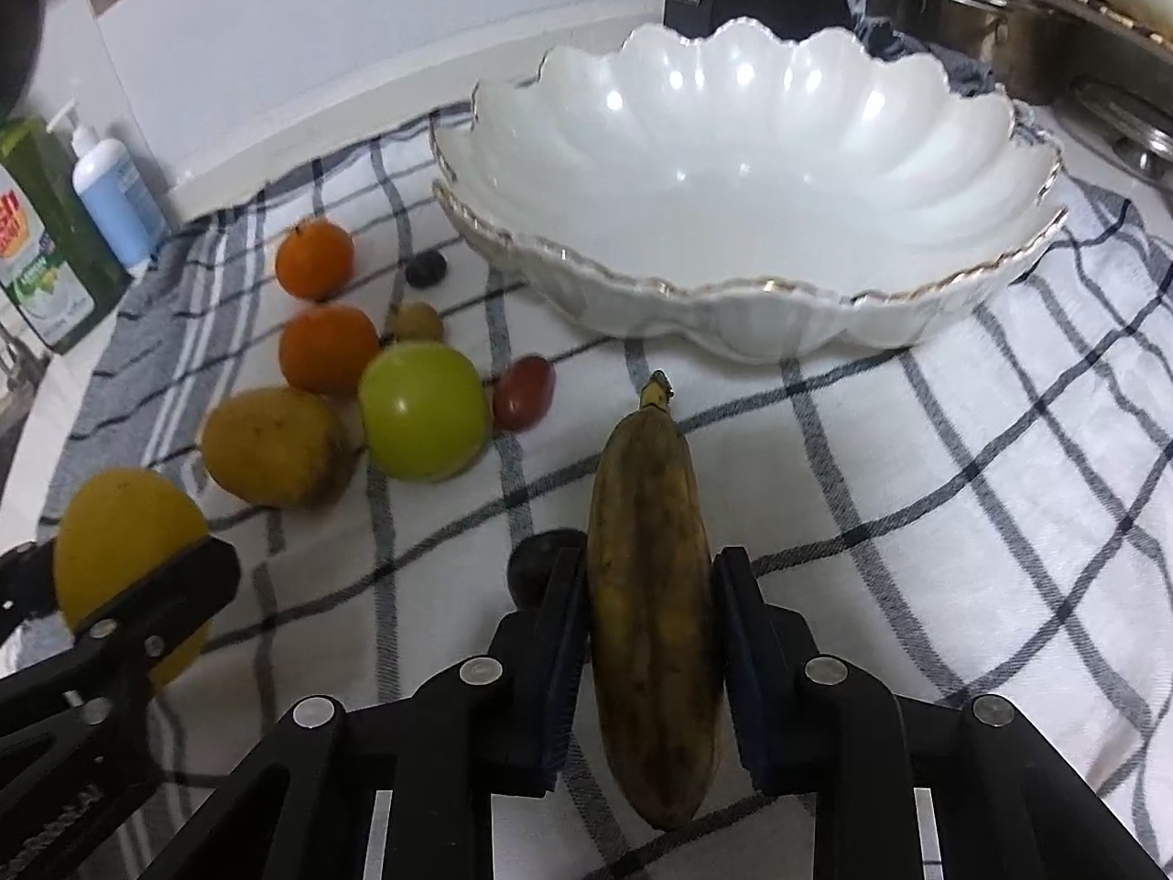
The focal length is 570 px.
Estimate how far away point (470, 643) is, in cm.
15.7
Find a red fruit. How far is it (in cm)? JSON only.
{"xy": [524, 391], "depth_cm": 19.8}
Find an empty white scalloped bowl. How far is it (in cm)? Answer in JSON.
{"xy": [734, 299], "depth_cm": 13.7}
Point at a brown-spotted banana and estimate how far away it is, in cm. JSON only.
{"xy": [654, 592], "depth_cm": 10.0}
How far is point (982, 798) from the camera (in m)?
0.048
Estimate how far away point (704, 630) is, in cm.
9.9
